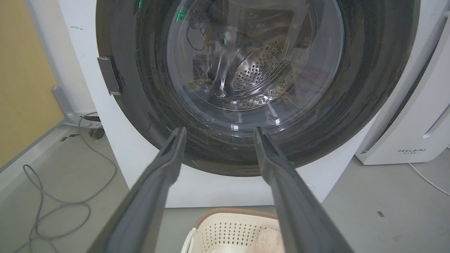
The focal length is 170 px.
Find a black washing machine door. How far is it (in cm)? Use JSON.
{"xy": [369, 88], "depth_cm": 29.2}
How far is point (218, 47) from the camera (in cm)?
32.5
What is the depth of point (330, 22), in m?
0.287
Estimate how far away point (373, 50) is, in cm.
26.4
